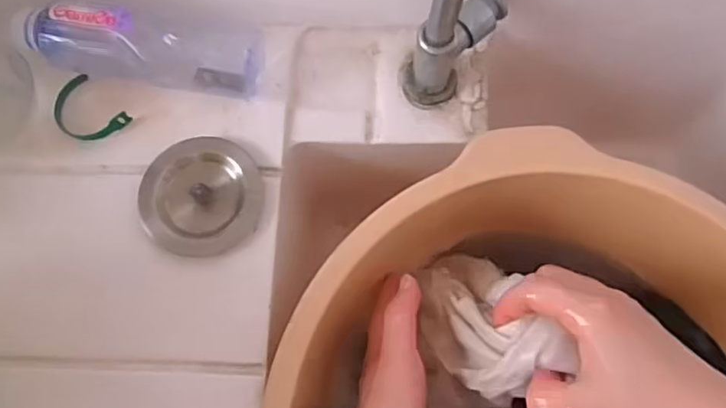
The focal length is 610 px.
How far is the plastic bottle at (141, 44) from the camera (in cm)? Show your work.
Edge pixels: (21, 31), (261, 62)
True size ~ 18.3 cm
Size in pixels = sqrt((261 - 21)**2 + (62 - 31)**2) = 242 px
Distance from the camera = focal length * true size / size in pixels = 610 * 18.3 / 242 = 46.1 cm
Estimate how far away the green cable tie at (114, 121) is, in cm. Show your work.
Edge pixels: (64, 84), (118, 133)
True size ~ 5.5 cm
Size in pixels = sqrt((118 - 64)**2 + (133 - 84)**2) = 73 px
Distance from the camera = focal length * true size / size in pixels = 610 * 5.5 / 73 = 46.0 cm
